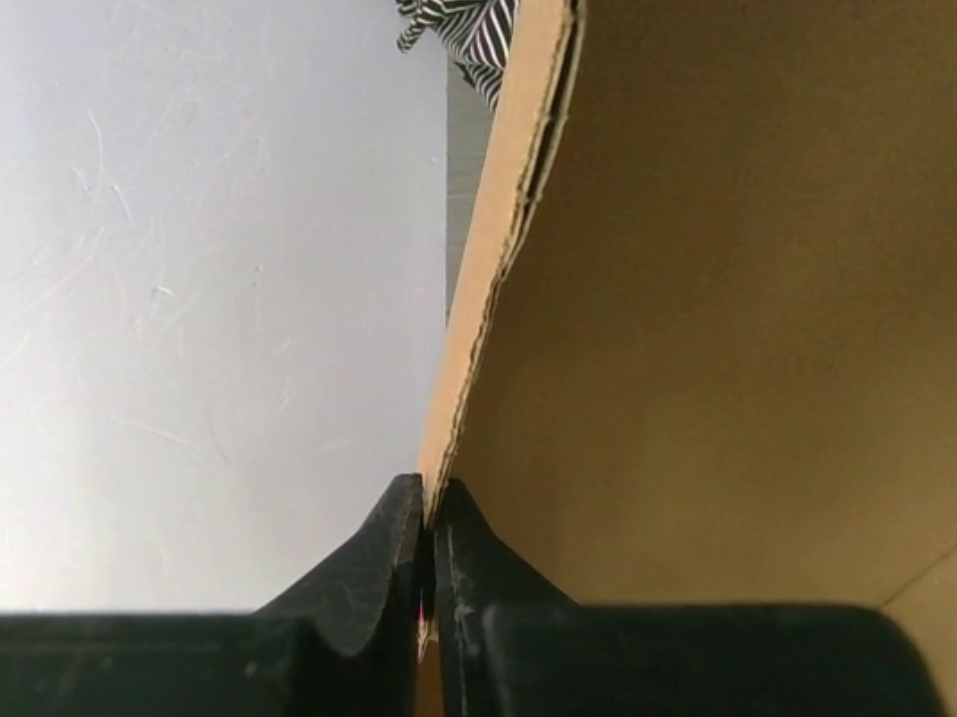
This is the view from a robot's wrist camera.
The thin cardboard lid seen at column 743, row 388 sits 8.7 cm from the gripper's fingertips.
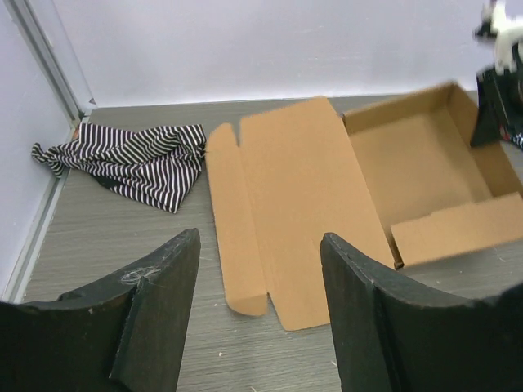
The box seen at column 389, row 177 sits 44.1 cm from the gripper's fingertips.
